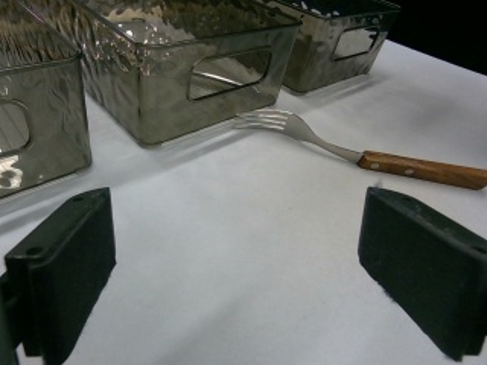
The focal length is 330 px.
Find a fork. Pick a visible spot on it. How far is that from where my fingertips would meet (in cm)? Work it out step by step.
Where the fingertips would meet: pixel (239, 204), depth ≈ 11.4 cm
Fork: pixel (271, 119), depth ≈ 30.0 cm
Ahead = object depth − fingertip depth = 30.0 − 11.4 = 18.6 cm
Right of the fingertips ≈ 4.5 cm
Down from the fingertips ≈ -6.5 cm
Straight-line distance = √(ahead² + right² + down²) = √(18.6² + 4.5² + (-6.5)²) = 20.2 cm
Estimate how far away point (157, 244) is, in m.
0.185
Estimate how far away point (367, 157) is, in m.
0.254
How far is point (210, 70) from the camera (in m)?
0.356
